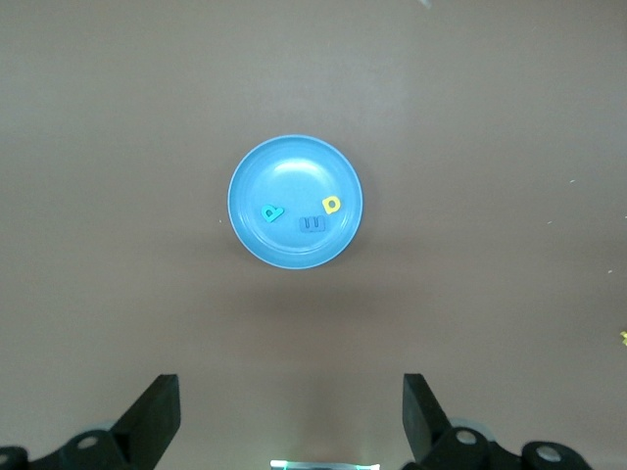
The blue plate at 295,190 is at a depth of 57.0 centimetres.
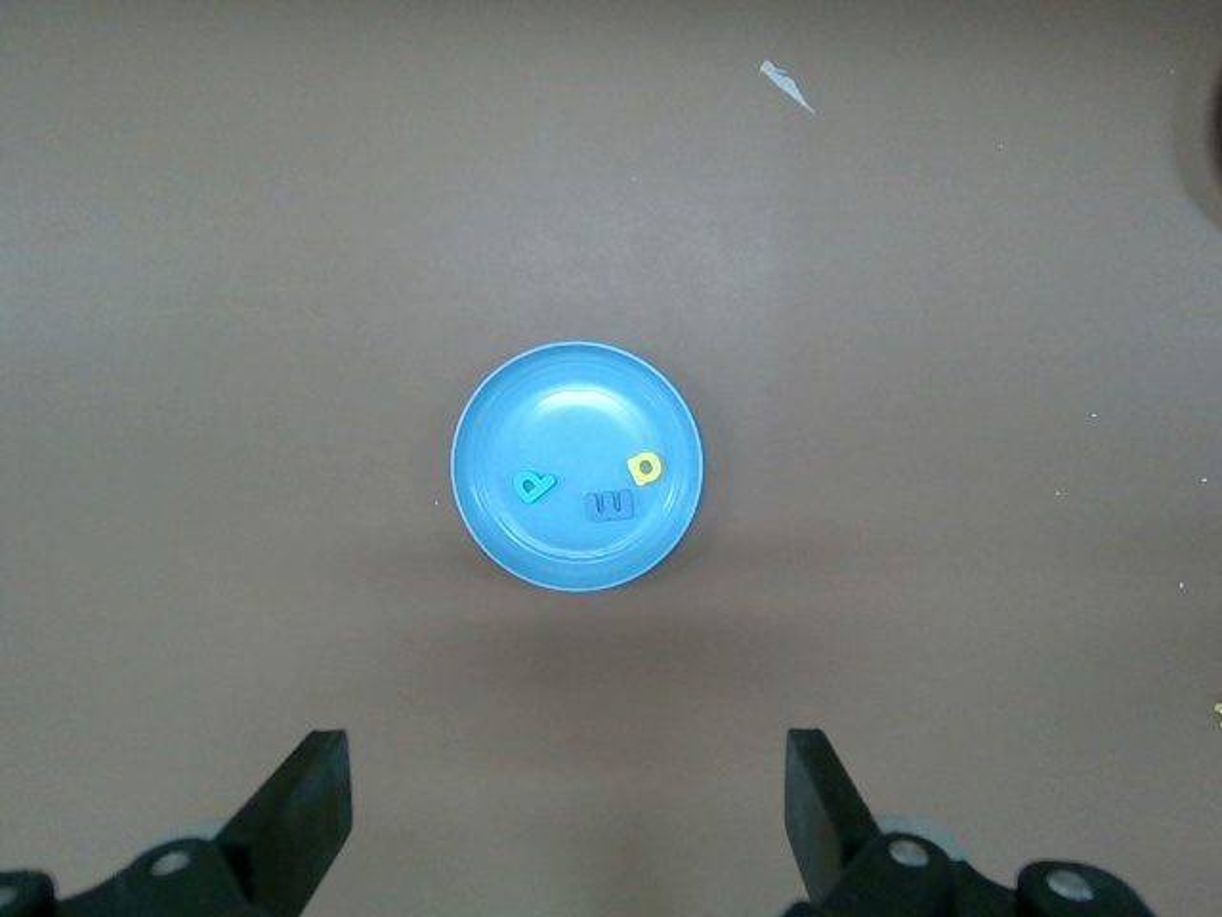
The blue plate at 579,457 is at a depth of 59.6 centimetres.
